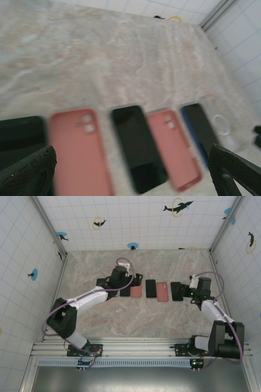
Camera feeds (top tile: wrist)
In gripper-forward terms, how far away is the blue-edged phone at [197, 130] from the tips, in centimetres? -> about 21.3 centimetres
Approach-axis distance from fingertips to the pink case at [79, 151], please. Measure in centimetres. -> about 10.8 centimetres
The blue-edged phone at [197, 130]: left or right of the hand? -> right
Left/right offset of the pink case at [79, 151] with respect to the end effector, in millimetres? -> 78 millimetres left
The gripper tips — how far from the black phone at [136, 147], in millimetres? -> about 189 millimetres
